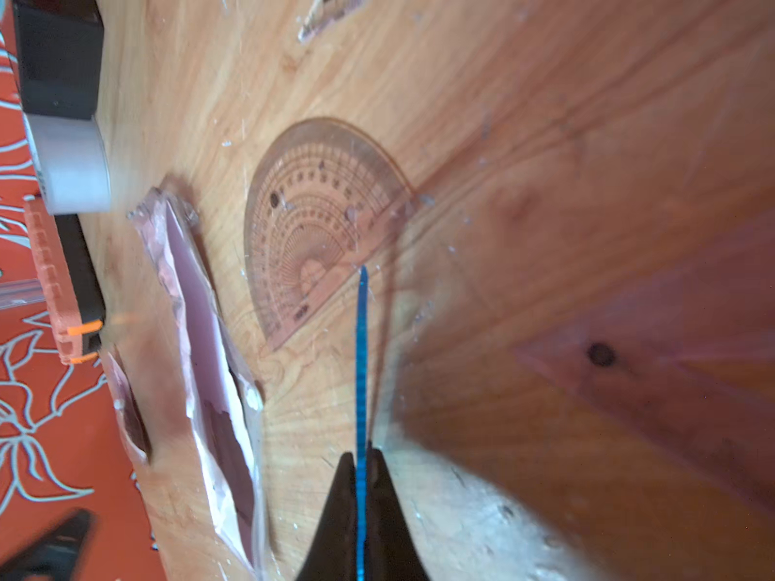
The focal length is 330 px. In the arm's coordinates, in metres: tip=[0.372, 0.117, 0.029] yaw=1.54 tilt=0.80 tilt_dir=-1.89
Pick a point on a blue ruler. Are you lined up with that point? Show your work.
Blue ruler: pixel (364, 277)
Going straight down, the gripper lands at: (394, 443)
Error right in the image ≈ -0.012 m
Error up in the image ≈ 0.050 m
Image right, in the arm's axes = (cos(yaw), sin(yaw)) = (cos(1.54), sin(1.54)) = (0.031, 1.000)
Image up, in the arm's axes = (-sin(yaw), cos(yaw)) = (-1.000, 0.031)
Move = error right · image right + error up · image up = -0.012 · (0.031, 1.000) + 0.050 · (-1.000, 0.031) = (-0.050, -0.010) m
New position = tip + move = (0.372, 0.117) + (-0.050, -0.010) = (0.322, 0.107) m
Distance to move = √((-0.050)² + (-0.010)²) = 0.051 m
Lined up (within 0.02 m)? 0.051 ≥ 0.02, so no
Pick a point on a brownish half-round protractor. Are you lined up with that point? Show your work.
Brownish half-round protractor: pixel (329, 194)
Going straight down, the gripper lands at: (394, 443)
Error right in the image ≈ -0.027 m
Error up in the image ≈ 0.072 m
Image right, in the arm's axes = (cos(yaw), sin(yaw)) = (cos(1.54), sin(1.54)) = (0.031, 1.000)
Image up, in the arm's axes = (-sin(yaw), cos(yaw)) = (-1.000, 0.031)
Move = error right · image right + error up · image up = -0.027 · (0.031, 1.000) + 0.072 · (-1.000, 0.031) = (-0.073, -0.025) m
New position = tip + move = (0.372, 0.117) + (-0.073, -0.025) = (0.299, 0.092) m
Distance to move = √((-0.073)² + (-0.025)²) = 0.077 m
Lined up (within 0.02 m)? 0.077 ≥ 0.02, so no
